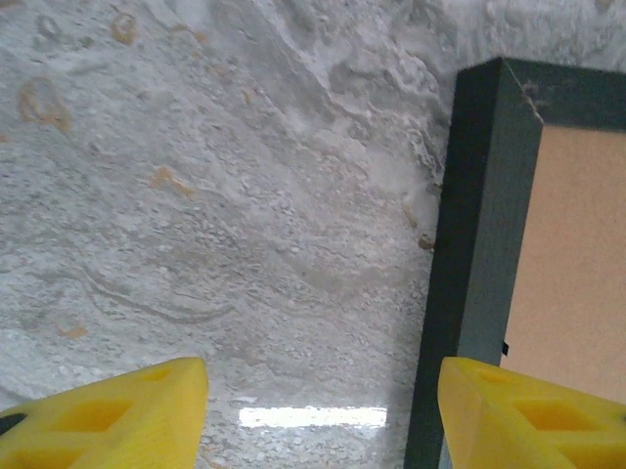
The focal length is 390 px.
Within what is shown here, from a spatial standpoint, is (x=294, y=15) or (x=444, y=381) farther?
(x=294, y=15)

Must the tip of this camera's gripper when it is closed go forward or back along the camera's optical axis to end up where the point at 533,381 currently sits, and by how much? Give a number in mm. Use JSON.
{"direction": "back", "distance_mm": 18}

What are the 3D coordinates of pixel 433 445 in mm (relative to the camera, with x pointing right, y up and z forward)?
(44, -80, 145)

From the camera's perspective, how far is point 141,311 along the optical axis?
0.135 meters

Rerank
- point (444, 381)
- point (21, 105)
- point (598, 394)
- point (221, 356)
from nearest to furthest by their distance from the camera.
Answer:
point (444, 381) < point (21, 105) < point (221, 356) < point (598, 394)

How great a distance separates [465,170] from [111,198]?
0.389 feet

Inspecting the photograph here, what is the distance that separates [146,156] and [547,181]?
0.149 meters

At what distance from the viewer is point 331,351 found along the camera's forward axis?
0.151 metres

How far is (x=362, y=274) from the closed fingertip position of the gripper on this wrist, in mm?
59

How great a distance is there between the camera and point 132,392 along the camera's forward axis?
72 mm

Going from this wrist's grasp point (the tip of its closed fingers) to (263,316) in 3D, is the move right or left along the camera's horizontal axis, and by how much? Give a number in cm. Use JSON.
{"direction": "left", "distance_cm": 2.1}

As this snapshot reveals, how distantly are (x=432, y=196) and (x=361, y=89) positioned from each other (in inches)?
1.87

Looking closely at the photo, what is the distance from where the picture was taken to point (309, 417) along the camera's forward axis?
156 millimetres

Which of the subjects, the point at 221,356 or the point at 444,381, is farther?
the point at 221,356

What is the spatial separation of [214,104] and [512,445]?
0.389 ft

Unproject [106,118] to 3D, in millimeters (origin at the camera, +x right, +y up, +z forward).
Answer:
(-67, 37, 120)

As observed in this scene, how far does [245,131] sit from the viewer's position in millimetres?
128

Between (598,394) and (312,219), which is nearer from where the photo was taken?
(312,219)

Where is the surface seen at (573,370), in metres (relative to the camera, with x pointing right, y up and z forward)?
(0.117, -0.062, 0.174)

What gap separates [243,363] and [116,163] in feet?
0.275

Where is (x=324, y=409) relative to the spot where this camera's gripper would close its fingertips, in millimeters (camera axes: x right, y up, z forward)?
(1, -36, 63)

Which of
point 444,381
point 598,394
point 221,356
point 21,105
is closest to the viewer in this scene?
point 444,381

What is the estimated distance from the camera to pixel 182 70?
4.76 inches

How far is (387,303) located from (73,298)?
4.44 inches

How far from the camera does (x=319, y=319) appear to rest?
14.7 cm

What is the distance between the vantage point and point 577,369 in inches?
6.87

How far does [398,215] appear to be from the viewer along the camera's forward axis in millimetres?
144
